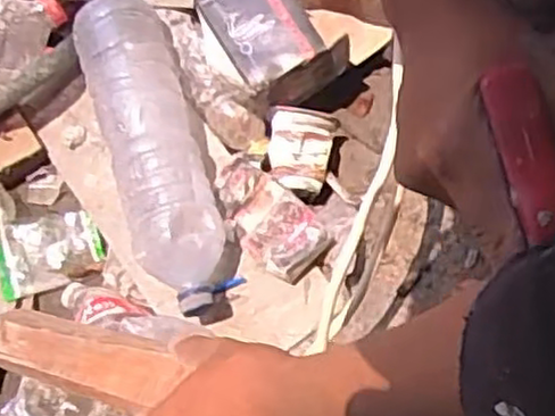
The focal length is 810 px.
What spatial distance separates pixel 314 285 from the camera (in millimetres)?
770

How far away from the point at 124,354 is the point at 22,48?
0.38 m

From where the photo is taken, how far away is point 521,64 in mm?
359

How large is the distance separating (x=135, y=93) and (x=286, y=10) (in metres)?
0.16

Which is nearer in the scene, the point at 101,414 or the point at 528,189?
the point at 528,189

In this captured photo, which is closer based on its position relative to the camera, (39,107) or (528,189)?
(528,189)

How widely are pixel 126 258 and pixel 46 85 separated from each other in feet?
0.69

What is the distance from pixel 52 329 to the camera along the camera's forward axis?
561mm

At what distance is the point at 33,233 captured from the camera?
0.82 meters

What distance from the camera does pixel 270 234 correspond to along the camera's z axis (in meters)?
0.77

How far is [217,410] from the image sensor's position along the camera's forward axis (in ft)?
1.45

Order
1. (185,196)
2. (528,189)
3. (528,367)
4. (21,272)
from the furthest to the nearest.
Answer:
(21,272), (185,196), (528,189), (528,367)

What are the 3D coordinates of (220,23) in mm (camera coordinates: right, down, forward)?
(-54, -175, 779)

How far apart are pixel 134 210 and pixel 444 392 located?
0.36 metres

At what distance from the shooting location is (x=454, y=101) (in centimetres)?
36.1

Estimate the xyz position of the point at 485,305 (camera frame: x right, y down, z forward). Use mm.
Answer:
(71, 33, 273)

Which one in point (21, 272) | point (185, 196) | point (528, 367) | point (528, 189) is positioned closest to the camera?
point (528, 367)

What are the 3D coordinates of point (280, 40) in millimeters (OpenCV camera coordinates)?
(3, -156, 764)

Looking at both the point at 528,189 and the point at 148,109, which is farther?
the point at 148,109

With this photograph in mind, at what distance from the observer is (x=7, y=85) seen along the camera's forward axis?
2.602 feet

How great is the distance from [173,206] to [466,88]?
0.41 m

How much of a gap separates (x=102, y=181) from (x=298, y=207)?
199mm

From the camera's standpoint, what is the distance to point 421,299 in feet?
2.52
